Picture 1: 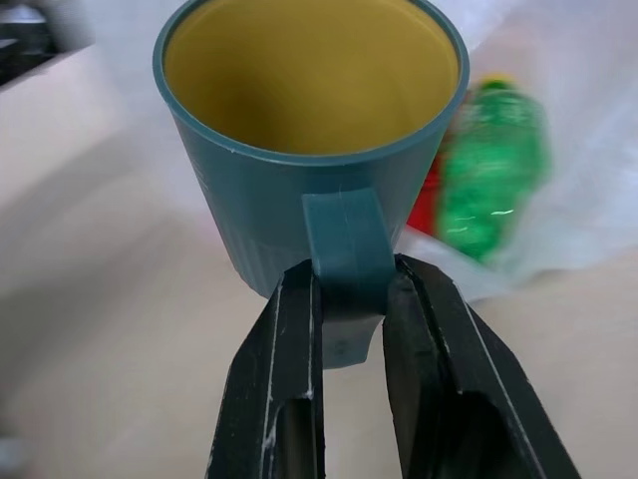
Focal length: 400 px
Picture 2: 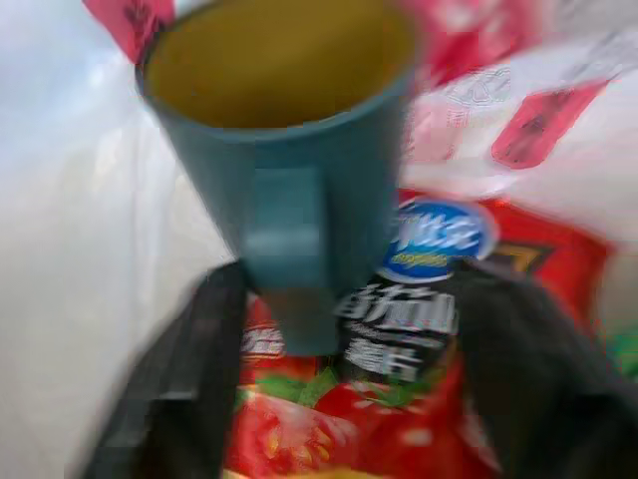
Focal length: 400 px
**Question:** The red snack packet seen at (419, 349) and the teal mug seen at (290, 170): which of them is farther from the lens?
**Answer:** The red snack packet.

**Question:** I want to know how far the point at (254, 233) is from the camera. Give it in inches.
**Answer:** Roughly 3.2 inches.

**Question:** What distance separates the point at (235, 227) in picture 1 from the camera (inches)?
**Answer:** Roughly 4.2 inches.

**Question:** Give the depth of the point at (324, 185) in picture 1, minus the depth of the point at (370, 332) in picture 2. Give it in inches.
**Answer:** -1.5 inches.

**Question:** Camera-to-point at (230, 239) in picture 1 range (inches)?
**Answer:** Roughly 4.7 inches.

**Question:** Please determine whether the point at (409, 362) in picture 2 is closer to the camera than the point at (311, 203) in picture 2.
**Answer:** No.

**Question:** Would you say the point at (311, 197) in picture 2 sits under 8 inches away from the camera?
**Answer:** Yes.

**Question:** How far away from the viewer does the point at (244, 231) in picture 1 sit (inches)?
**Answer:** Roughly 4.2 inches.

